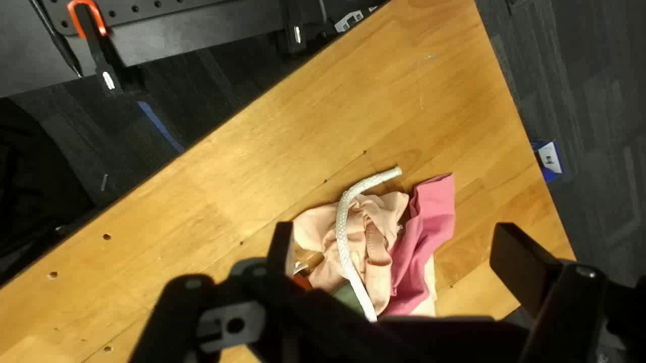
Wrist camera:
From where the picture was taken, the surface at column 465, row 110 is about 53.4 centimetres away.
From the lens, the surface at column 155, row 152 is about 127.5 centimetres away.
Between the surface at column 579, row 17 and the surface at column 18, row 340, the one that comes first in depth is the surface at column 18, row 340.
From the lens, the surface at column 391, row 286 is about 49.9 centimetres away.
The z-distance from the camera to the surface at column 128, row 230 is 46.7 centimetres.
In camera coordinates, the surface at column 204, row 79 has a depth of 123.5 centimetres.
